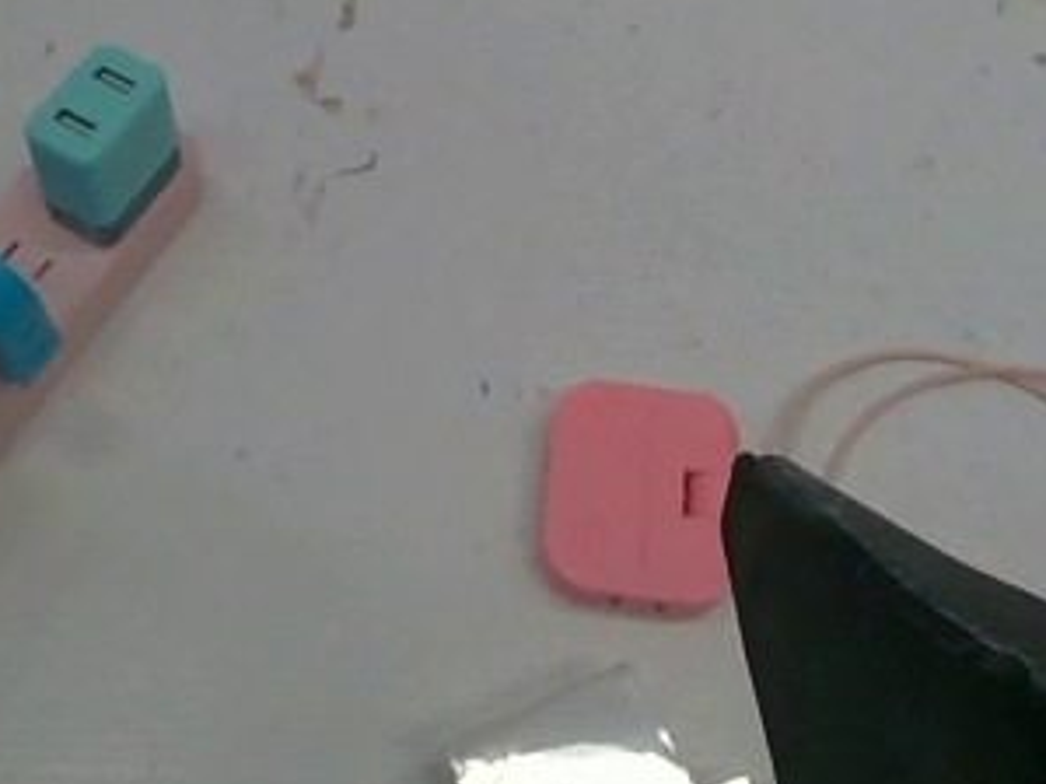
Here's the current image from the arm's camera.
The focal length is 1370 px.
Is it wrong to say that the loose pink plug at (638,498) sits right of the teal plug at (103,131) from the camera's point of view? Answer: No.
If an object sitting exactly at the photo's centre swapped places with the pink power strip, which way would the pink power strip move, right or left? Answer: Right.
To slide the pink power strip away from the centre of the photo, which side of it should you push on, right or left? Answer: Right.
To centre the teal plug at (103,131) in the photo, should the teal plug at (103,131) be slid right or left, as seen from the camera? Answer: Right.
